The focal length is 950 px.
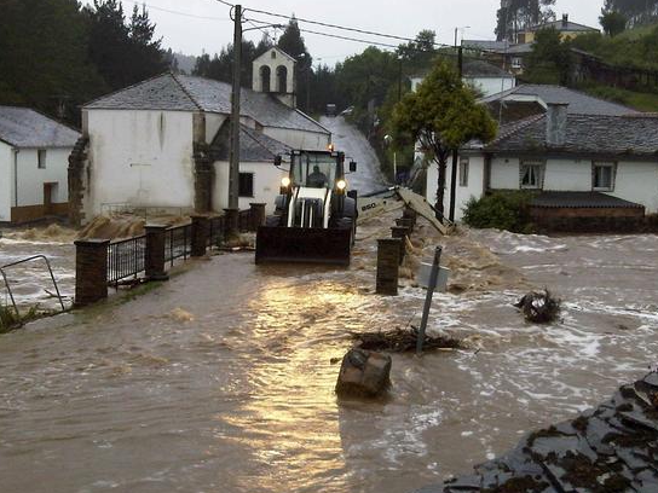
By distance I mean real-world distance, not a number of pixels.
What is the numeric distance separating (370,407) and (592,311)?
8303 mm

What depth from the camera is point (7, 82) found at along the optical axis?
6514 cm

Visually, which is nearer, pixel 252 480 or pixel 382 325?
pixel 252 480

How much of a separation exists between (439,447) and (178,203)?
1481 inches

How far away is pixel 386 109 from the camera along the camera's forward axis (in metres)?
76.2

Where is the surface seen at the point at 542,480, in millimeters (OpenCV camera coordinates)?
(1370, 1502, 6008)

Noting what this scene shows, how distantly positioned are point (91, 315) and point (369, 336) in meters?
5.02

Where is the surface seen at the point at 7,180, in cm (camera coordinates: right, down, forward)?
(-1461, -299, 4356)

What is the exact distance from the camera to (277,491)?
809 centimetres

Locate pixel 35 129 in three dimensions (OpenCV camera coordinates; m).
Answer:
(-15.19, -6.03, 49.66)

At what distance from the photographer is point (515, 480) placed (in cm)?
607

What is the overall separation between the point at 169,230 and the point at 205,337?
807 cm

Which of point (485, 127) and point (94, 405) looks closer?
point (94, 405)

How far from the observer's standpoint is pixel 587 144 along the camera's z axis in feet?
125

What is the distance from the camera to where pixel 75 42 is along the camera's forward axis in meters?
76.5

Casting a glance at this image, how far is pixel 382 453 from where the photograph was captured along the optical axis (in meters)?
9.13

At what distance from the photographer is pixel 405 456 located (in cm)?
908

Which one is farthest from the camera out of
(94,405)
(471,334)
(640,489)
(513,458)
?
(471,334)

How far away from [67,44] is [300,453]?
229 feet

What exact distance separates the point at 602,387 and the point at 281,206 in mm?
15187

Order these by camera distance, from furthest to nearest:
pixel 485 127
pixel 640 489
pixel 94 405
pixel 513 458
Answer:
1. pixel 485 127
2. pixel 94 405
3. pixel 513 458
4. pixel 640 489

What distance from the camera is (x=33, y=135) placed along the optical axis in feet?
157

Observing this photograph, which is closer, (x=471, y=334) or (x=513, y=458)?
(x=513, y=458)
